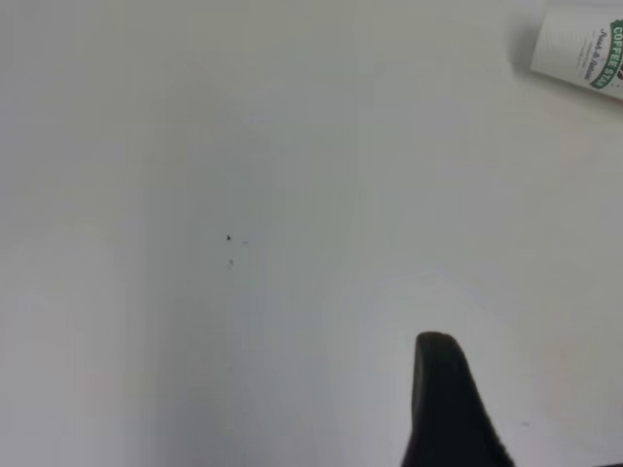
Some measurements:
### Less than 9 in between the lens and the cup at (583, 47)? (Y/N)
N

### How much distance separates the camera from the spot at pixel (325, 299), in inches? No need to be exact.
about 19 in

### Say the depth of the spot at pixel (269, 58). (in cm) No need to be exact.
about 55 cm

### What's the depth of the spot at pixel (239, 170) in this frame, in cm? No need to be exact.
about 52 cm

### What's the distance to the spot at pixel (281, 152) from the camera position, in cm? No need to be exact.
about 52 cm

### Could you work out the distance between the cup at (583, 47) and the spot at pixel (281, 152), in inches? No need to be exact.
about 10 in

